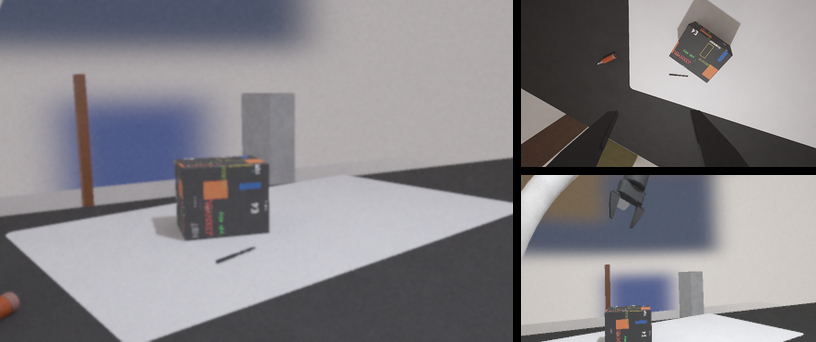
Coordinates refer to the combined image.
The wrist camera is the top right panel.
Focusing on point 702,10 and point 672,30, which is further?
point 672,30

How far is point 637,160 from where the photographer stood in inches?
88.79

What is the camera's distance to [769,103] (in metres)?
0.37

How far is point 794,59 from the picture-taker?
1.010 ft

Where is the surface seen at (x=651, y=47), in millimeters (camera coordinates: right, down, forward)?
(-53, -108, 409)

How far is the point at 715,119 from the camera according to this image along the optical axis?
449mm

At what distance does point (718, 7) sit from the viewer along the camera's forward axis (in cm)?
31.0

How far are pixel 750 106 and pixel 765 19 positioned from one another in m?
0.23

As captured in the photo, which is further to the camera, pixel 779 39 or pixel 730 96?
pixel 730 96

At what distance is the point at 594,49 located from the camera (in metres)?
0.48

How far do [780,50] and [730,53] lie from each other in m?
0.14

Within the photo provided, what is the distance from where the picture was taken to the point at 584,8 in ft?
1.39

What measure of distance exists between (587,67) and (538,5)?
0.26m

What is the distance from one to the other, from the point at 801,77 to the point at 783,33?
116 millimetres

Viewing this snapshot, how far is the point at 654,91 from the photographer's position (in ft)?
1.57

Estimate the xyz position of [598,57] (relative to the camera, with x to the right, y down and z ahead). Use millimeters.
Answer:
(-256, -93, 495)

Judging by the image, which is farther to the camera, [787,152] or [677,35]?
[787,152]
